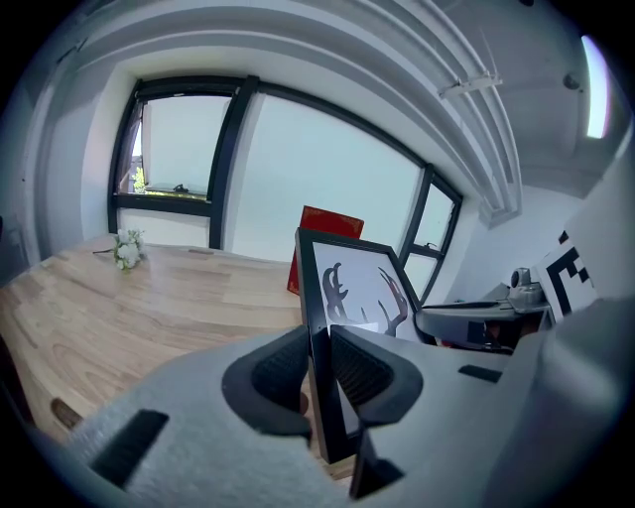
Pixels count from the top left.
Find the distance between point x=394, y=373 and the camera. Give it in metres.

Point x=394, y=373 sits about 0.048 metres away.

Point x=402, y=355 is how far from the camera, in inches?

It's roughly 2.3 inches from the lens.

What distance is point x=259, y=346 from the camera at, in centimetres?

Roughly 7.3 centimetres.

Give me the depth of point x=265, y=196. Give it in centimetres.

It's 94.6 centimetres away.

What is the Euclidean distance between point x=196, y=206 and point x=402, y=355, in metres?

Looks like 1.109 metres.

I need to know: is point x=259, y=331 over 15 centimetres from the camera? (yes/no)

yes

